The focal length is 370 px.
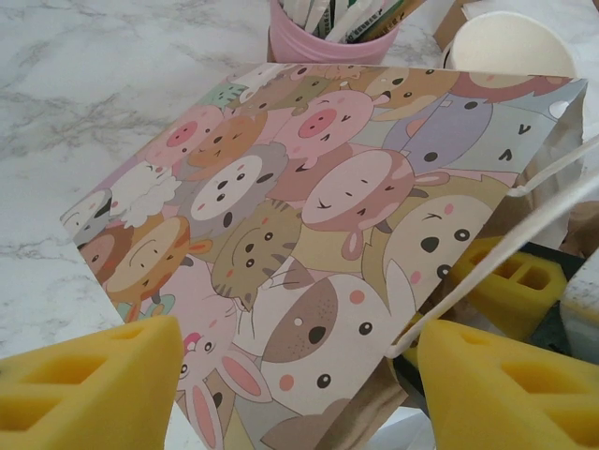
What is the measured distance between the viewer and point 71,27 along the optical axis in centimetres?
42.0

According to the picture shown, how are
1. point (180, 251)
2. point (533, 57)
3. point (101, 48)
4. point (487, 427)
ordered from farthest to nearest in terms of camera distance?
1. point (101, 48)
2. point (533, 57)
3. point (180, 251)
4. point (487, 427)

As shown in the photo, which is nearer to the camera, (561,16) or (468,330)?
(468,330)

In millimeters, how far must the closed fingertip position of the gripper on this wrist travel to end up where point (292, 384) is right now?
45

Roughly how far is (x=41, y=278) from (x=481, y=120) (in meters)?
0.386

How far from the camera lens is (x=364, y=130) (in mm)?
193

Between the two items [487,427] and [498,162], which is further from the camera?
[498,162]

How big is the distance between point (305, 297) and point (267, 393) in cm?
3.9

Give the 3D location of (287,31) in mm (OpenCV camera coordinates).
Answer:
(-7, -146, 276)

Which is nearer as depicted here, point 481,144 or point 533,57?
point 481,144

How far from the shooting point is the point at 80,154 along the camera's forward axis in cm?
38.1

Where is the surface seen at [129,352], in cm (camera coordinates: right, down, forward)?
(-3.3, 2.5, 7.1)

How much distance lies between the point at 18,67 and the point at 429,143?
458 mm

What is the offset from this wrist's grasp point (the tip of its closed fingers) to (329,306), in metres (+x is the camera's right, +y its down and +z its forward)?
(0.012, 0.002, 0.049)

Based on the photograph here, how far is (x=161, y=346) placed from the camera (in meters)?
0.082

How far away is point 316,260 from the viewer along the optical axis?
0.529ft

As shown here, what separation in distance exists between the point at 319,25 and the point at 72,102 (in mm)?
294

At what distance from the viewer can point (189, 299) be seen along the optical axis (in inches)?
7.35

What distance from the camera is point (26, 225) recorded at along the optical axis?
13.99 inches

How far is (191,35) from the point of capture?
437 mm

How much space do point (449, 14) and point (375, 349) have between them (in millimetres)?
465

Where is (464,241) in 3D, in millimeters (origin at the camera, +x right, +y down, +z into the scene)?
(59, 6, 129)

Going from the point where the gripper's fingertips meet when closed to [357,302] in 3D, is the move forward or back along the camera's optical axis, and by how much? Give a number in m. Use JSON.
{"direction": "forward", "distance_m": 0.043}

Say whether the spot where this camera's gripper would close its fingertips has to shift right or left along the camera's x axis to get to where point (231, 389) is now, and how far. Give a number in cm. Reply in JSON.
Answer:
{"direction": "left", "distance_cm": 2.7}

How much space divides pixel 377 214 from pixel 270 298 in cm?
5.9

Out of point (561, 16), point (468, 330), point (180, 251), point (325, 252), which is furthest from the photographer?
point (561, 16)

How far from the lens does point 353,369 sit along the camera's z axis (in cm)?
12.4
